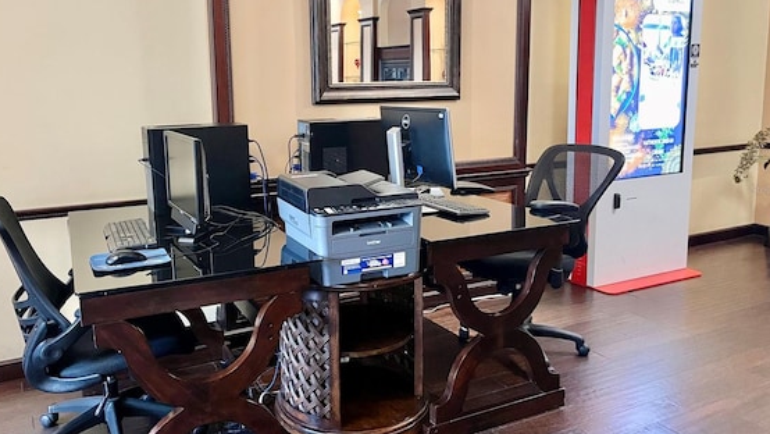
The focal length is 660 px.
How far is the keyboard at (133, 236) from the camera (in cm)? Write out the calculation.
Opposite edges: (104, 238), (152, 232)
Real size ≈ 19.1 cm
Size in pixels = √((152 - 104)² + (238 - 232)²) = 48 px
Distance = focal length × real size / size in pixels = 660 × 19.1 / 48 = 262.6 cm
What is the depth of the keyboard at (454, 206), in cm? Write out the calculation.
Opposite edges: (420, 199), (489, 216)
Real size ≈ 30.4 cm
Size in pixels = √((489 - 420)² + (216 - 199)²) = 71 px
Distance = focal length × real size / size in pixels = 660 × 30.4 / 71 = 282.6 cm
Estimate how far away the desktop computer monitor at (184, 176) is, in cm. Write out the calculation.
Opposite edges: (183, 133), (192, 234)
Real size ≈ 38.6 cm
Size in pixels = √((192 - 183)² + (234 - 133)²) = 101 px
Distance = focal length × real size / size in pixels = 660 × 38.6 / 101 = 252.2 cm
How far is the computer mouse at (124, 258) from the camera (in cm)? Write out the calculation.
Opposite edges: (106, 261), (145, 255)
Real size ≈ 13.1 cm
Size in pixels = √((145 - 106)² + (261 - 255)²) = 39 px
Distance = focal length × real size / size in pixels = 660 × 13.1 / 39 = 221.7 cm
